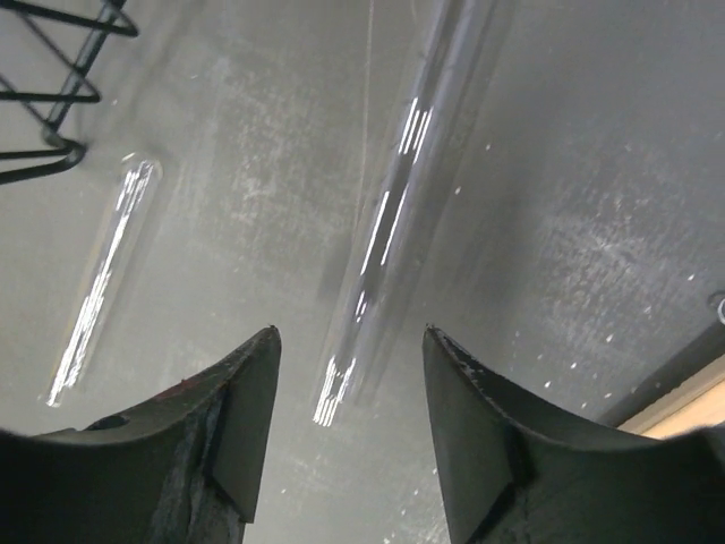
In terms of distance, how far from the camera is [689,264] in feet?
0.44

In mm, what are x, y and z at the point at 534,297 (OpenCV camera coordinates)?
(59, 7, 152)

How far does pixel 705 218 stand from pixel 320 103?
125 mm

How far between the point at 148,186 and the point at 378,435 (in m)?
0.14

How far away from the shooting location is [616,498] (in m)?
0.04

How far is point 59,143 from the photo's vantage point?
0.19 meters

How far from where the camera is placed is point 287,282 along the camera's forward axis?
17.9cm

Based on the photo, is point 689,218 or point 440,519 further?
point 440,519

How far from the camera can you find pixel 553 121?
0.13 metres

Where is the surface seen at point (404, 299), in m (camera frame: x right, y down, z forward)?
(0.016, 0.009, 0.166)

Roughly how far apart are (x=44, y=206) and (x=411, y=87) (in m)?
0.18

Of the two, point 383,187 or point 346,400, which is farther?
point 346,400

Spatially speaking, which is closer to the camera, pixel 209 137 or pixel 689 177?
pixel 689 177

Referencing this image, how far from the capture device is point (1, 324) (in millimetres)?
240

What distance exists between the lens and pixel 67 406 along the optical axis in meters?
0.25

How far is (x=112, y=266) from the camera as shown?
203mm

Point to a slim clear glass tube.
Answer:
[387, 204]

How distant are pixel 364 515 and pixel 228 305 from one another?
0.12m
